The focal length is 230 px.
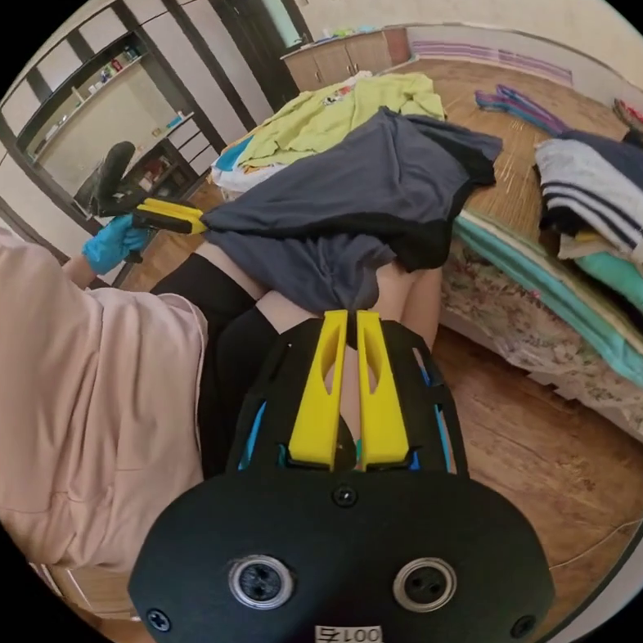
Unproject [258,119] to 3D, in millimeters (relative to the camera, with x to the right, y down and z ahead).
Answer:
(-927, -2720, 2346)

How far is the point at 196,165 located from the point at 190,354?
10.376ft

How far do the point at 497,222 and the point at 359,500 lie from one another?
0.404 m

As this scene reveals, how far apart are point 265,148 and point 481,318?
2.636 feet

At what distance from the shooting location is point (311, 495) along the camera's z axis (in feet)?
0.149

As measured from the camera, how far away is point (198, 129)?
1953 mm

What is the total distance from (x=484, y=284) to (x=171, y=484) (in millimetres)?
510

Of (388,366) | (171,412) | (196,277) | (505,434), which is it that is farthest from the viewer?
(505,434)

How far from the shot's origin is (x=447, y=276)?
42.5 centimetres

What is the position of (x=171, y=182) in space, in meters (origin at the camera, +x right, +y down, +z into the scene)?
(-1.954, -1.719, 2.256)

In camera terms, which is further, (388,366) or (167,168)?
(167,168)

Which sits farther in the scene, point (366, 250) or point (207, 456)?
point (366, 250)

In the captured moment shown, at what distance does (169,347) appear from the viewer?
0.206 m

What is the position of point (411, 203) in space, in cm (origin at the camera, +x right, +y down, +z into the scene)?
(11.9, -16.1, 27.1)

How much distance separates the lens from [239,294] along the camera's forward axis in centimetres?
32.1

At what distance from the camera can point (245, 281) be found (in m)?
0.326

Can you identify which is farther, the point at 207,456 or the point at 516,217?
the point at 516,217

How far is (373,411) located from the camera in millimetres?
69

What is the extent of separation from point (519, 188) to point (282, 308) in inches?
18.76

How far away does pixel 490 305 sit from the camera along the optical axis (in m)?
0.383

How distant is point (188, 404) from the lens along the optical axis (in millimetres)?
184

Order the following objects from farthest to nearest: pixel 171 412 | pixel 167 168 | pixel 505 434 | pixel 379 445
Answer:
pixel 167 168 > pixel 505 434 > pixel 171 412 > pixel 379 445

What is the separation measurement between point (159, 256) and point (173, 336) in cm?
248.2
